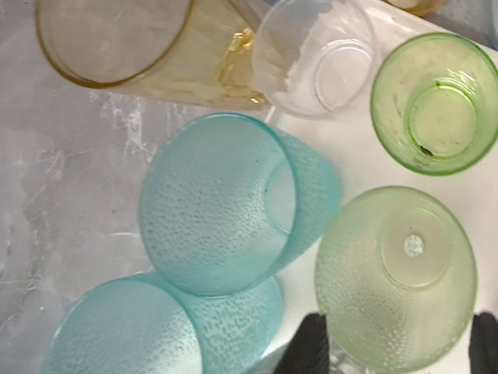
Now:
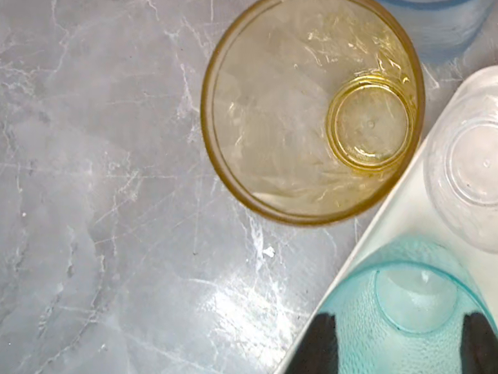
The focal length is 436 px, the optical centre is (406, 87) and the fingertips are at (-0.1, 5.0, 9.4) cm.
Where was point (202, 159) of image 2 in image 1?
[113, 130]
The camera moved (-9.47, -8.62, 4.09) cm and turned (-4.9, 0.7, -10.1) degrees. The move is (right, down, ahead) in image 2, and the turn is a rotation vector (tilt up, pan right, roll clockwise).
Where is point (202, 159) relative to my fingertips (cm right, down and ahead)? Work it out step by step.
Match in image 1: (113, 130)
Lens distortion: small
Without the rotation = (113, 130) rotated by (4.9, -0.7, 10.1) degrees = (105, 40)
Disparity in y = 40 - 159 = -119 px
Pixels from centre = 40 - 87 = -47 px
Depth = (focal length * move down - pixels from centre * move ahead) / disparity = (436 * (-8.62) - (-47) * 4.09) / (-119) = (-3758.32 - (-192.23)) / (-119) = -3566.09 / (-119) = 30.0 cm
Right of the camera ≈ -14.0 cm
Down from the camera ≈ 4.6 cm
Offset = (right, down, depth) - fingertips = (-14.0, 4.6, 30.0) - (-0.1, 5.0, 9.4) = (-13.9, -0.4, 20.6) cm
Between the fingers? no
